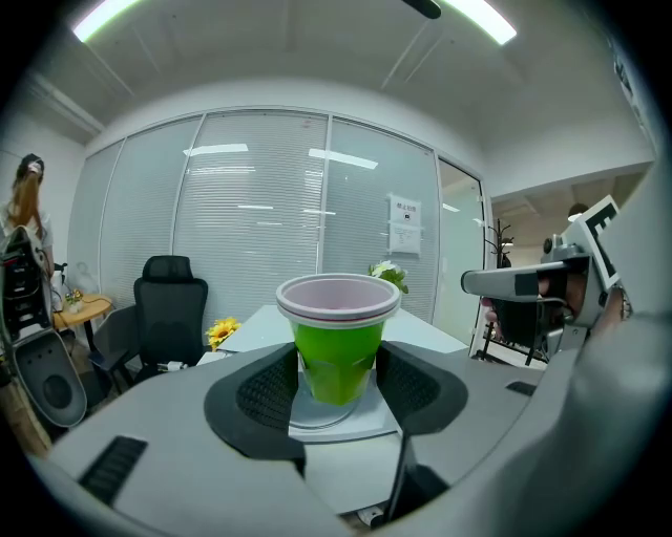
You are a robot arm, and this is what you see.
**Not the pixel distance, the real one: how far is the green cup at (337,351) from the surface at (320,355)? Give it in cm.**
0.9cm

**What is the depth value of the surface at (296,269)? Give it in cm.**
109.5cm

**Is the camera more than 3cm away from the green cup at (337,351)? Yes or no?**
yes

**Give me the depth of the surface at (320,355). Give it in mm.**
73mm

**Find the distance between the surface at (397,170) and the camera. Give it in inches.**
48.8in

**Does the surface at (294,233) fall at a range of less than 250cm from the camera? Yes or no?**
yes

